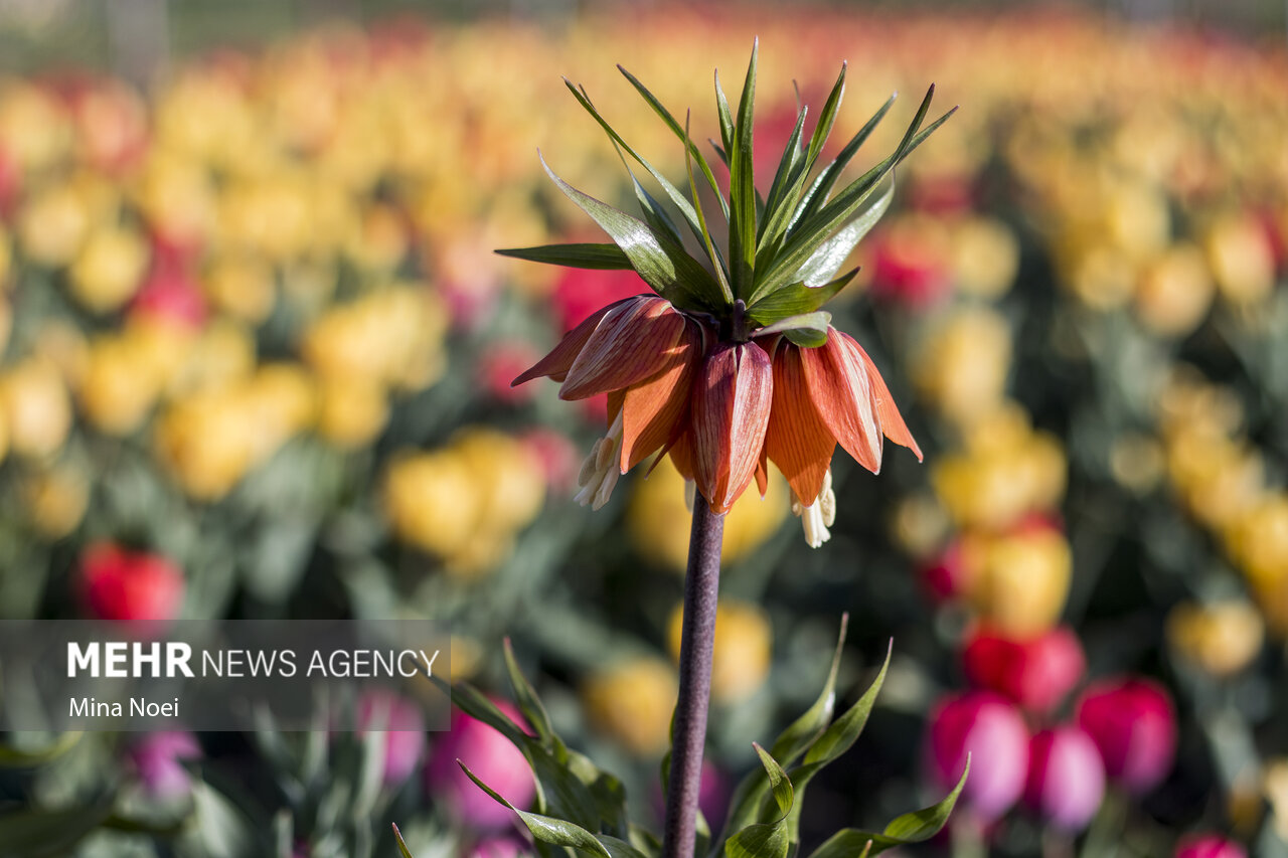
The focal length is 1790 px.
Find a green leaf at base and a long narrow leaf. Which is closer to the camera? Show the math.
Green leaf at base: at (894, 830), depth ≈ 57.3 cm
Long narrow leaf: at (742, 187), depth ≈ 51.9 cm
Compare the depths: 51.9 < 57.3
Closer to the camera: long narrow leaf
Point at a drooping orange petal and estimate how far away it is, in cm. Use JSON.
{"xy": [731, 420], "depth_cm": 50.9}
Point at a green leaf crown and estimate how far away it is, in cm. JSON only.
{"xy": [760, 227], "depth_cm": 53.6}
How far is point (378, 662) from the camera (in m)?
1.165
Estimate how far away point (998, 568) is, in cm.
113.8
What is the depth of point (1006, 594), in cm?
113.4
